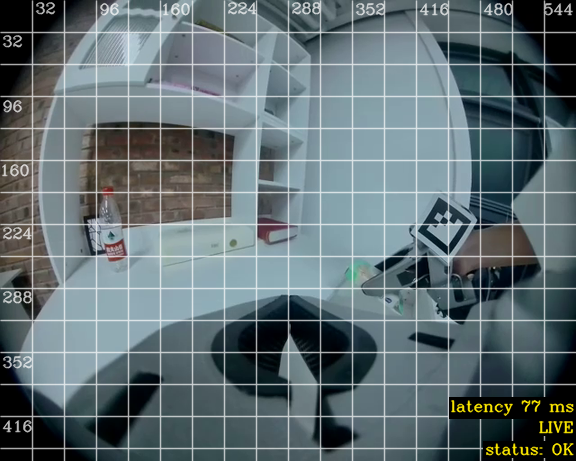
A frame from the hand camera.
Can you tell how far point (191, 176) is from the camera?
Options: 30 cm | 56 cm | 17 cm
56 cm
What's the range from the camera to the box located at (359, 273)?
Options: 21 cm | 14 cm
21 cm
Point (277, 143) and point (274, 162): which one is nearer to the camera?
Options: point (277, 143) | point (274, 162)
point (277, 143)
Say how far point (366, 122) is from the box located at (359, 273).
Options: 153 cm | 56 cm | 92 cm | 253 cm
92 cm
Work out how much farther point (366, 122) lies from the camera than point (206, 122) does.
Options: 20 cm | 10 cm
20 cm
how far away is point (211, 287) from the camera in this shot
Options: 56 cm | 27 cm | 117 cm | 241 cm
27 cm
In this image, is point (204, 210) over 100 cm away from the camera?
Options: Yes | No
No
